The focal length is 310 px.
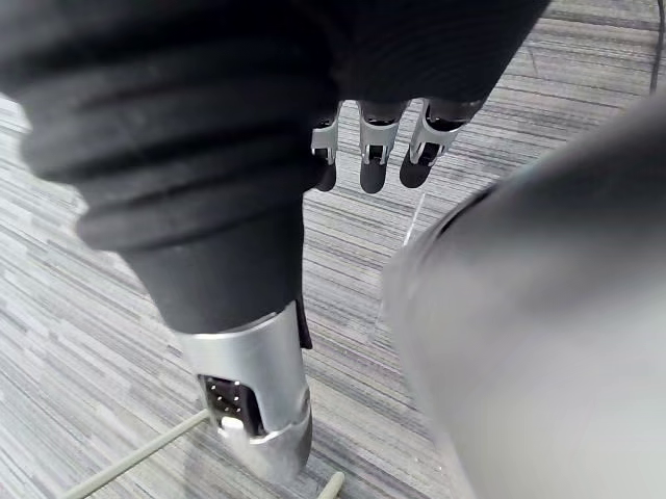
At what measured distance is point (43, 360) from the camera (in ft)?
3.320

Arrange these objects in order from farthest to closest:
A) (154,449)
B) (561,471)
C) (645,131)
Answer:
1. (154,449)
2. (645,131)
3. (561,471)

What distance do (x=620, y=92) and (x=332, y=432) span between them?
789mm

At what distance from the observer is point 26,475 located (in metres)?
1.050

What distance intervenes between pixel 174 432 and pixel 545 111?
0.938 metres

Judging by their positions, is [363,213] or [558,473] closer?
[558,473]

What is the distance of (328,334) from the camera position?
2.184ft

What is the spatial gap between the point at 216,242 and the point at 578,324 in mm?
86

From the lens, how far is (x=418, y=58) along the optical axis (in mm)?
62

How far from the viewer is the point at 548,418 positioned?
76 millimetres

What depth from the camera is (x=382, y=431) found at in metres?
0.622

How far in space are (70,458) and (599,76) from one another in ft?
5.270

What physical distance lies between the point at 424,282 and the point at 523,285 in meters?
0.024

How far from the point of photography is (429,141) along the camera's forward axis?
0.507ft

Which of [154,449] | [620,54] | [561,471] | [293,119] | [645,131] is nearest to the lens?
[293,119]

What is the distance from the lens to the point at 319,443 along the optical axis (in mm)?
670

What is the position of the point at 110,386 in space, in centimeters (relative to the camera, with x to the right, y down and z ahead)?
(-61.5, 36.1, 90.4)

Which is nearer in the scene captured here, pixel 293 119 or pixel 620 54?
pixel 293 119

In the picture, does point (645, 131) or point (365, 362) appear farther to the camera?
point (365, 362)

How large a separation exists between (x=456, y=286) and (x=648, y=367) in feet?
0.146

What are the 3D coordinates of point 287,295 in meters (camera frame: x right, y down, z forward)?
(-0.007, 0.007, 0.064)

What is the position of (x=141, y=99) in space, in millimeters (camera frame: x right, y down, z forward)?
(-24, -21, 41)

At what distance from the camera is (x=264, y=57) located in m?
0.044
